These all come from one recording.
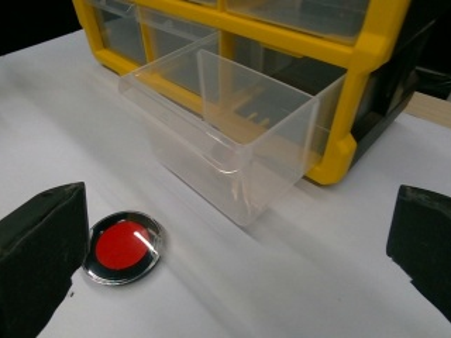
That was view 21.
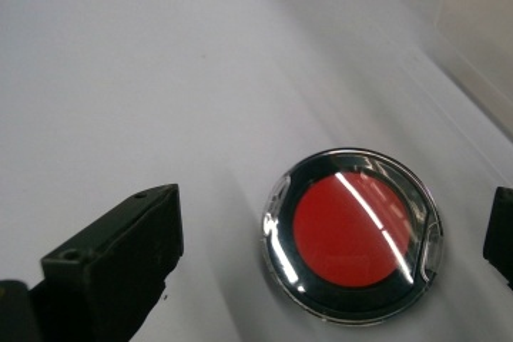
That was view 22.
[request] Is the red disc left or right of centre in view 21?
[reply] Left
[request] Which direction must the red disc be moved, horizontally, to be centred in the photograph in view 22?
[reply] Left
